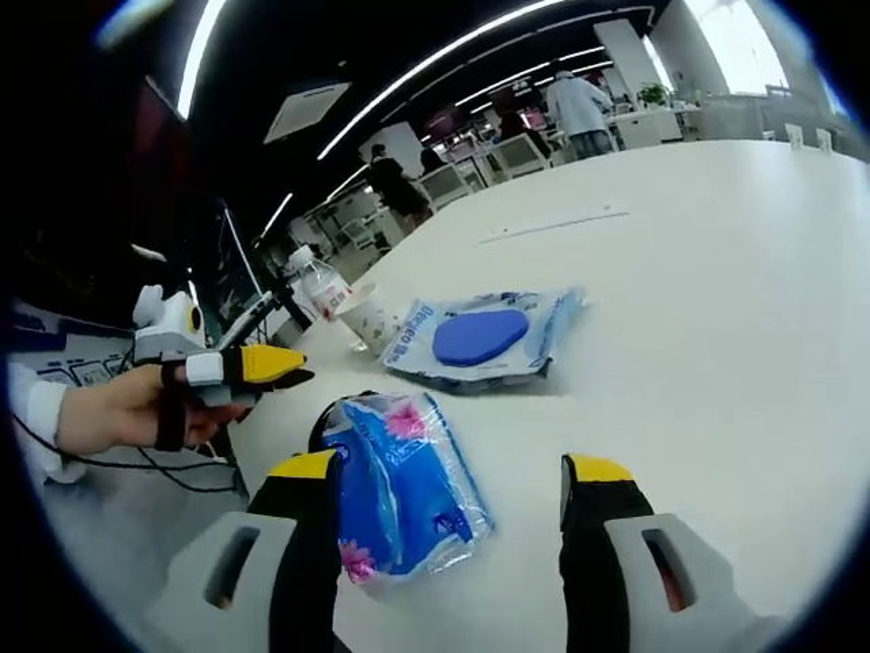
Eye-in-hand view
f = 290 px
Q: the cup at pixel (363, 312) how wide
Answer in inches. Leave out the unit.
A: 2.1
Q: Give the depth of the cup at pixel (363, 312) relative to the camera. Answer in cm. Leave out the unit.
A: 32.8
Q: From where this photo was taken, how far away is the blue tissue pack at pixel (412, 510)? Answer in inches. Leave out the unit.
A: 5.7
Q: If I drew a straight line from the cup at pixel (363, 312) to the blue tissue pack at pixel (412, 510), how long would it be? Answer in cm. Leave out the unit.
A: 23.8
